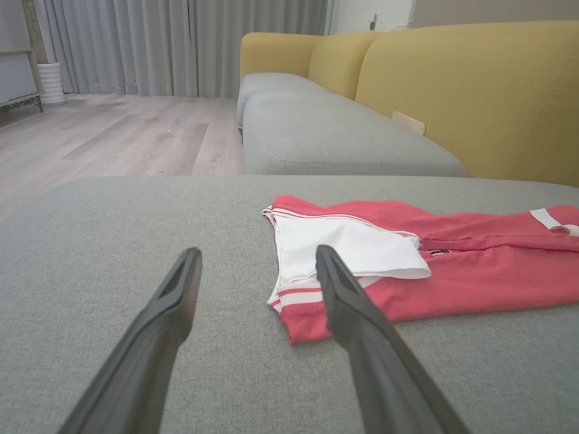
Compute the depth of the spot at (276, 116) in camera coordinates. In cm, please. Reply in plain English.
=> 104.6cm, roughly.
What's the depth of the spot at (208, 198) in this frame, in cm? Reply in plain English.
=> It's roughly 40.6cm from the lens.
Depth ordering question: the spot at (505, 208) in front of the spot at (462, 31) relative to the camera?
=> yes
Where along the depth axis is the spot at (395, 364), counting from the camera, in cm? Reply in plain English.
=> Roughly 6.1cm from the viewpoint.
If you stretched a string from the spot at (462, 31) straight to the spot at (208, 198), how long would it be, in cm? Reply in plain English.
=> I'd say 103.1cm.
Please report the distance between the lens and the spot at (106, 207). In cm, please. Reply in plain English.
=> Estimated at 36.5cm.
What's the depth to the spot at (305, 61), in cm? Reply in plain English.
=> That's 274.9cm.
